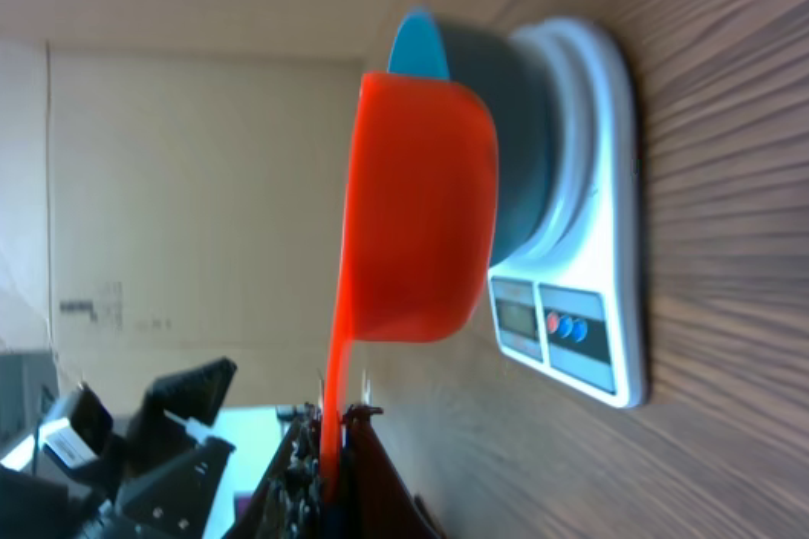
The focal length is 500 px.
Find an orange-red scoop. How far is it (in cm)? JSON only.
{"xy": [418, 230], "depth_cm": 8.7}
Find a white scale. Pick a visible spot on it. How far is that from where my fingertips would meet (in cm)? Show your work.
Where the fingertips would meet: at (343, 443), depth ~ 9.5 cm
White scale: at (565, 287), depth ~ 29.0 cm
Ahead = object depth - fingertip depth = 29.0 - 9.5 = 19.5 cm
Right of the fingertips ~ 12.9 cm
Down from the fingertips ~ -1.9 cm
Straight-line distance = sqrt(ahead**2 + right**2 + down**2) = sqrt(19.5**2 + 12.9**2 + (-1.9)**2) = 23.5 cm
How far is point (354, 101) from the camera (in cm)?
103.8
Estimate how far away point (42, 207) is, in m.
0.97
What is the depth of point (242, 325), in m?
1.11
